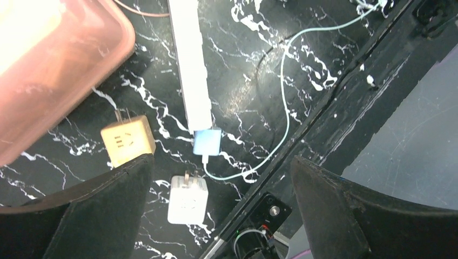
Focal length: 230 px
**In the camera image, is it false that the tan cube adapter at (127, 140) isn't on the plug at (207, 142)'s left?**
Yes.

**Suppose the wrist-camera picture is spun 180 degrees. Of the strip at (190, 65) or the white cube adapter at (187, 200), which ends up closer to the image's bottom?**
The strip.

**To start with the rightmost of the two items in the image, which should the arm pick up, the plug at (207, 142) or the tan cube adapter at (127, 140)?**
The plug.

